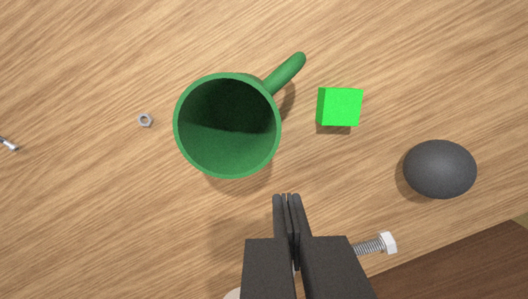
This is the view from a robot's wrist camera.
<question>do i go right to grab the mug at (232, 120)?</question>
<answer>No.</answer>
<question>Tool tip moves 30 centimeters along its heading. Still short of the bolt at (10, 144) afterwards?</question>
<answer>No.</answer>
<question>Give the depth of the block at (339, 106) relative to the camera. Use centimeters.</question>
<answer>21.8</answer>
